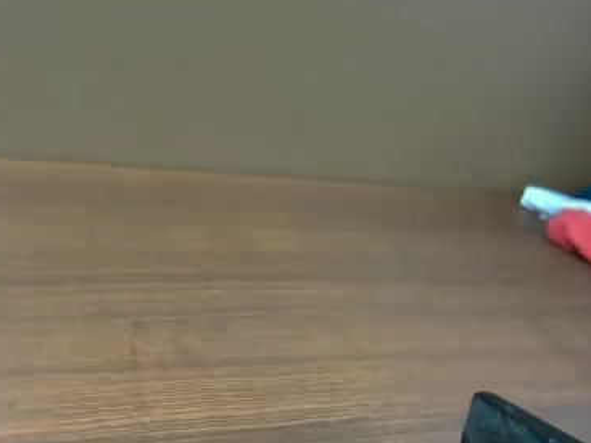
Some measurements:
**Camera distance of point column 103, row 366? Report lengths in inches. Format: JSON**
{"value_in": 12.7}

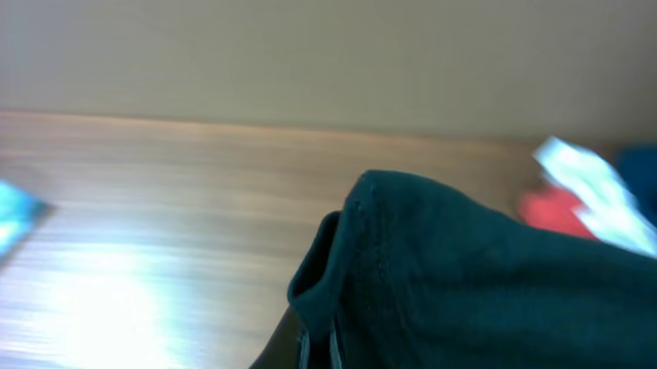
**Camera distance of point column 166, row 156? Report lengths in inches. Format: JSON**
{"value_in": 21.3}

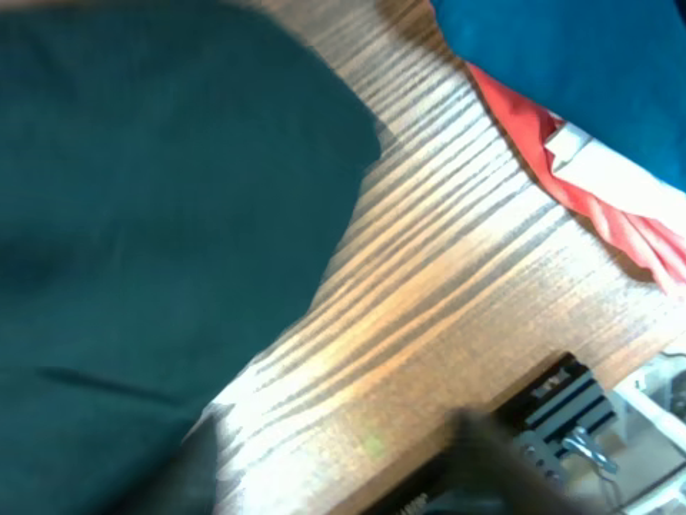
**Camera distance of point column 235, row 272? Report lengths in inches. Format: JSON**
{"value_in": 8.1}

